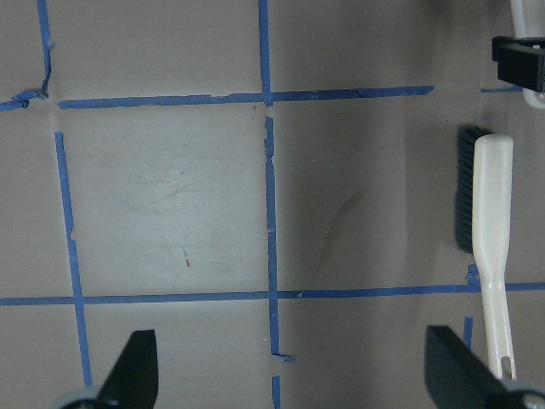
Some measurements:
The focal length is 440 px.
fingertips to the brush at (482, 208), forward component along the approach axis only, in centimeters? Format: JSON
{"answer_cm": 30.0}
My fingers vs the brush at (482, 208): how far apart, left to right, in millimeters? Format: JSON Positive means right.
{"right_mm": 223}
